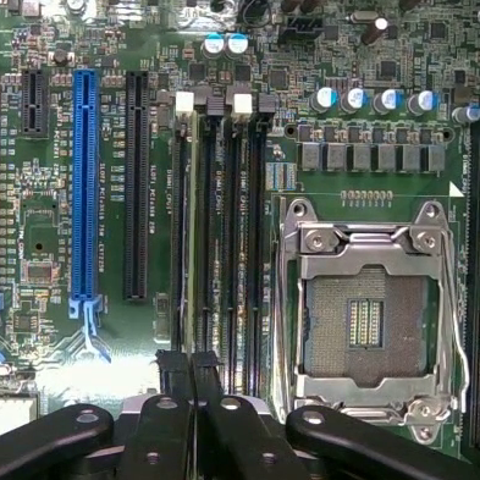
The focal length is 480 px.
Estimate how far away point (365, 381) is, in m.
0.199
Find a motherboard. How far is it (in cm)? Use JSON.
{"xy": [87, 174], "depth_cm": 19.4}
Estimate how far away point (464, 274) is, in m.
0.203
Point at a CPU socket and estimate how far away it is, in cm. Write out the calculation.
Location: (369, 347)
Edge pixels: (274, 318), (458, 323)
Apparent span = √((458 - 274)² + (323 - 318)²) = 184 px
Physical span ≈ 7.8 cm
Depth = focal length × physical span / apparent span = 480 × 7.8 / 184 = 20.3 cm
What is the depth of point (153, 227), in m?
0.199
